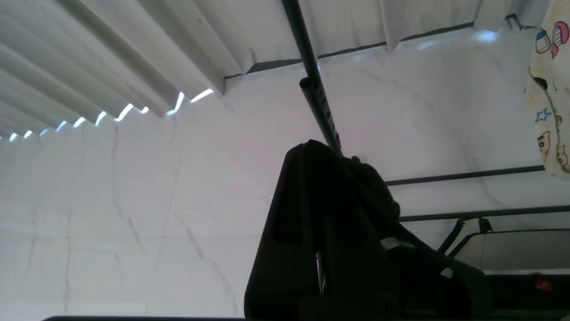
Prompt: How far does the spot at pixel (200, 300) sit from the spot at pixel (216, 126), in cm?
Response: 85.8

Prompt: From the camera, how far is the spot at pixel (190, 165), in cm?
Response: 152.4

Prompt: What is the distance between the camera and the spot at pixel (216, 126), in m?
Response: 1.576

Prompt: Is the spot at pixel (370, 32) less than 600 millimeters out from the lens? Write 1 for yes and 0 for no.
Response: 0

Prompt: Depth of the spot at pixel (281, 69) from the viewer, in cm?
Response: 158.3

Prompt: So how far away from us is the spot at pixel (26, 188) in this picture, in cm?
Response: 192.7

